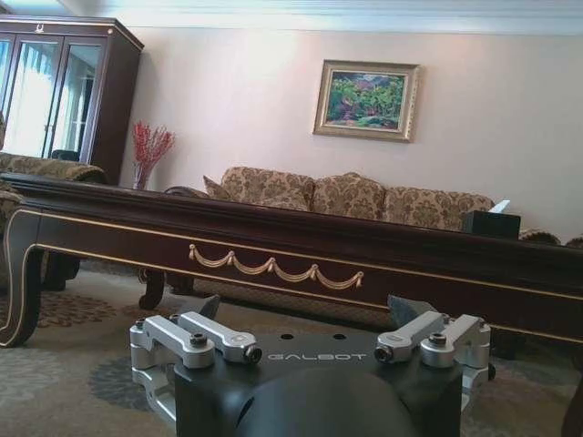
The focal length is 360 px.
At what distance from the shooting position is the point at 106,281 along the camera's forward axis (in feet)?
7.29

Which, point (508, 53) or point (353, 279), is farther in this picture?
point (508, 53)

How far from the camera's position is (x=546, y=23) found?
2750mm

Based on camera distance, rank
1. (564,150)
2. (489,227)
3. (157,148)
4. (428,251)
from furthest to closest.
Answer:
(157,148)
(564,150)
(489,227)
(428,251)

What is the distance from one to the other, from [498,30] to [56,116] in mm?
3807

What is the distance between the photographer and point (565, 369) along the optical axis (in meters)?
1.76

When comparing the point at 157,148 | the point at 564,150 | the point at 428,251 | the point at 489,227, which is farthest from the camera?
the point at 157,148

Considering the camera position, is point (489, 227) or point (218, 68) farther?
point (218, 68)

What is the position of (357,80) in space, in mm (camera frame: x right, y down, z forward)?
(599, -1187, 3009)

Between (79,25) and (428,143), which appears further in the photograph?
(79,25)

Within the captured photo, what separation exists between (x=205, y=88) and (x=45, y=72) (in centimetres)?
146.1

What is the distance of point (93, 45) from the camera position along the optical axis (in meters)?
3.10

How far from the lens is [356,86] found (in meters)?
3.01

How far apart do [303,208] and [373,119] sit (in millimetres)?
1043

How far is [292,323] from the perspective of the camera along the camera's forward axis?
1.88 meters

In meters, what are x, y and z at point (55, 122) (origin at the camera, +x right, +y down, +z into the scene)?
(-2.061, -0.877, 3.154)

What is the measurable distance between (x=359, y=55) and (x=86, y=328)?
2850 mm

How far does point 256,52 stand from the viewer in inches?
127.28

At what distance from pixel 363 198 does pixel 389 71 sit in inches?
45.87

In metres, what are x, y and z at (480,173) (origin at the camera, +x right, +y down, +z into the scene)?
(1.507, -0.369, 2.760)

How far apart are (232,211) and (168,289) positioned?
156.0cm

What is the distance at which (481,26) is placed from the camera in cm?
284.5

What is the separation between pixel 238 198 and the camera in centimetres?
273.9
